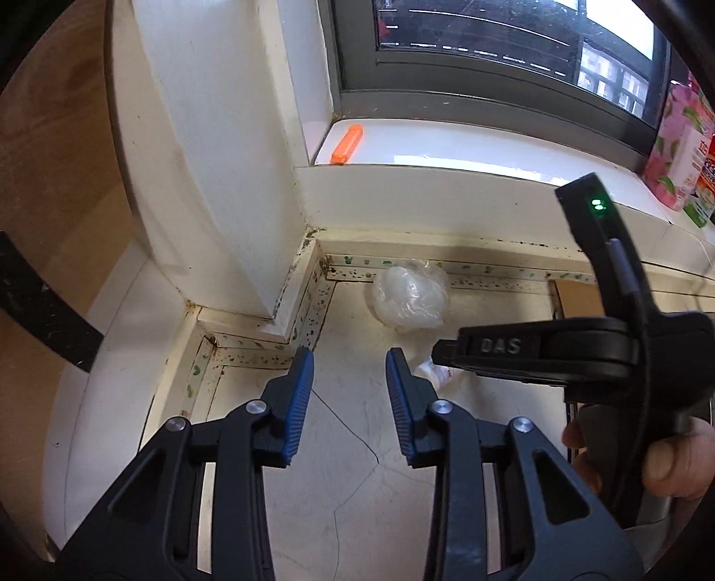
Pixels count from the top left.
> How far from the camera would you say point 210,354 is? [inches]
About 9.6 in from the camera.
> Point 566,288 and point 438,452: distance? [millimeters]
274 mm or so.
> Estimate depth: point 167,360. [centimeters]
The depth is 20.5 cm.
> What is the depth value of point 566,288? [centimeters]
I'd say 23.9 cm.
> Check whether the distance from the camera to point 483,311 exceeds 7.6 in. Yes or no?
yes
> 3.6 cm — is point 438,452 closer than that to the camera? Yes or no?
no
